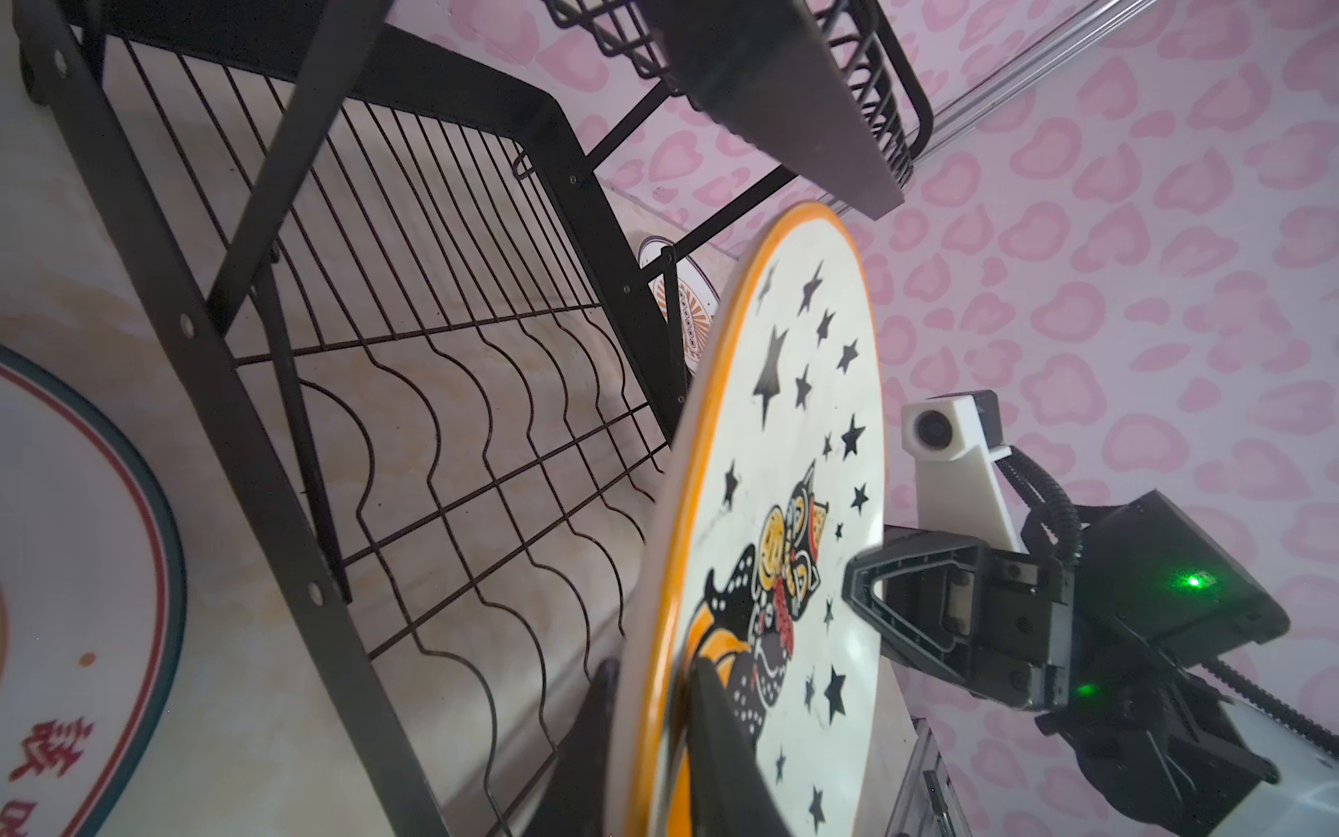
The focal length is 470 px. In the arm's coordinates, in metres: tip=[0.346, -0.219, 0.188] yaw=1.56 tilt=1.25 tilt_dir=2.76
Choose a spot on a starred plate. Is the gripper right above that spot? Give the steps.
Starred plate: at (796, 449)
Where the gripper would land: (395, 728)
Gap right in the picture ≈ 0.043 m
Gap up in the picture ≈ 0.062 m
Picture right, in the arm's axes = (cos(yaw), sin(yaw)) = (cos(1.56), sin(1.56)) = (0.011, 1.000)
Picture up, in the arm's axes = (-sin(yaw), cos(yaw)) = (-1.000, 0.011)
Move = gap right × picture right + gap up × picture up = 0.043 × (0.011, 1.000) + 0.062 × (-1.000, 0.011) = (-0.062, 0.044) m
New position = tip + move = (0.346, -0.219) + (-0.062, 0.044) = (0.284, -0.175) m
Distance to move = √((-0.062)² + 0.044²) = 0.076 m
Lined up (within 0.02 m)? 0.076 ≥ 0.02, so no
